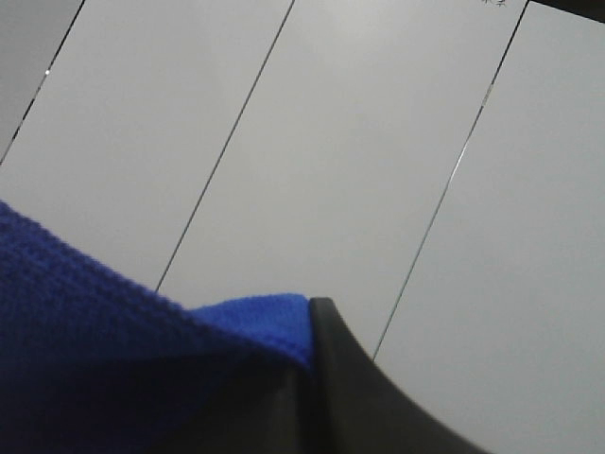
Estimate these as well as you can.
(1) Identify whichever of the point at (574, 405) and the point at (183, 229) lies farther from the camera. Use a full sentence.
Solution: Out of the point at (574, 405) and the point at (183, 229), the one further from the camera is the point at (183, 229).
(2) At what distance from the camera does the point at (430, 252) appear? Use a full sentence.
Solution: The point at (430, 252) appears at a camera distance of 26.2 in.
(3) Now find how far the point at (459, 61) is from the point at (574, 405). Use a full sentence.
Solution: A straight line from the point at (574, 405) to the point at (459, 61) would be 19.2 in long.
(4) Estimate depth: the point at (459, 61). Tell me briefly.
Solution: The scene depth at the point at (459, 61) is 27.4 in.
